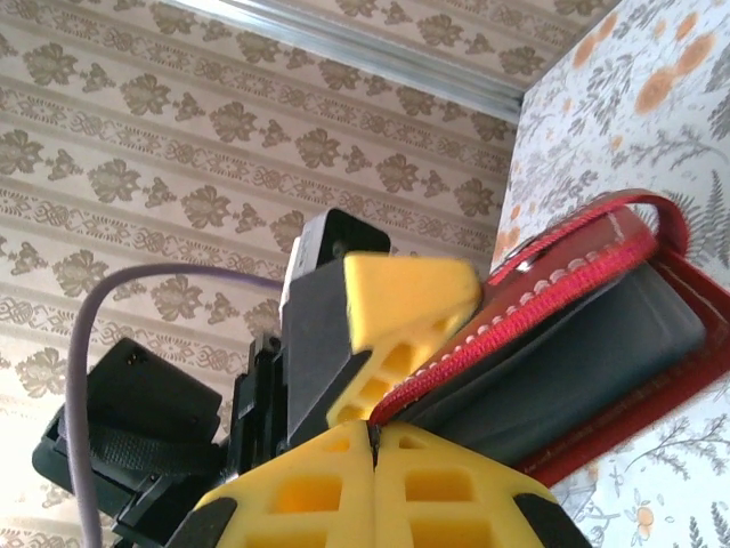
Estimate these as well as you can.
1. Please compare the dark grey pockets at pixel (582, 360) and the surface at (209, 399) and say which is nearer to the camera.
The dark grey pockets at pixel (582, 360)
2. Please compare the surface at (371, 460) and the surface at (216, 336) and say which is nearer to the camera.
The surface at (371, 460)
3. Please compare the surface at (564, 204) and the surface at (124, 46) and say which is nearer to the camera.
The surface at (564, 204)
